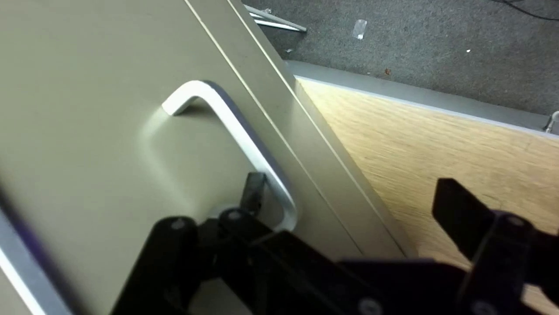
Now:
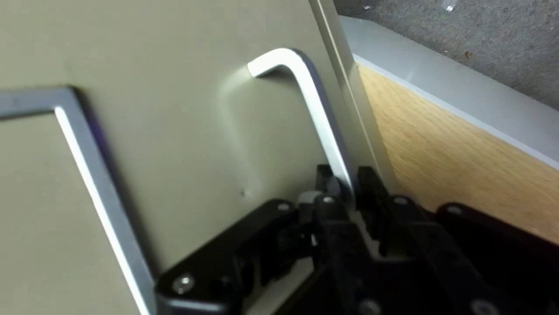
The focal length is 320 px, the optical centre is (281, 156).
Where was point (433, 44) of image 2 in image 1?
[355, 69]
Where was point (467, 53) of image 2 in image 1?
[387, 70]
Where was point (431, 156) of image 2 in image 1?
[393, 148]
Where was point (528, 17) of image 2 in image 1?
[425, 30]
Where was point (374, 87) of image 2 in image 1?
[321, 98]
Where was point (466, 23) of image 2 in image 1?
[378, 46]
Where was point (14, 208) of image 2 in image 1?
out of view
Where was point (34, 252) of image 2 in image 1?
out of view
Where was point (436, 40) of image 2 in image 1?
[357, 65]
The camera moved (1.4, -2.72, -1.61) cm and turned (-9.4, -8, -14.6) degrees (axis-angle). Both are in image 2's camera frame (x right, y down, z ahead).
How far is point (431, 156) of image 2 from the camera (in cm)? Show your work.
Same point in image 1: (393, 148)
Lens distortion: small
With the camera's turn undone = (393, 148) rotated by (9.4, 8, 14.6) degrees = (452, 130)
Shift in y = 130 - 156 = -26 px
Pixels from centre = 130 - 156 = -26 px
Depth = (focal length * move down - pixels from centre * move ahead) / shift = (320 * (-2.72) - (-26) * (-1.61)) / (-26) = (-870.4 - 41.86) / (-26) = -912.26 / (-26) = 35.1 cm
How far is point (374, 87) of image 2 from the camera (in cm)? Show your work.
Same point in image 1: (321, 98)
Lens distortion: small
With the camera's turn undone = (321, 98) rotated by (9.4, 8, 14.6) degrees = (391, 58)
Shift in y = 58 - 87 = -29 px
Pixels from centre = 58 - 156 = -98 px
Depth = (focal length * move down - pixels from centre * move ahead) / shift = (320 * (-2.72) - (-98) * (-1.61)) / (-29) = (-870.4 - 157.78) / (-29) = -1028.18 / (-29) = 35.5 cm
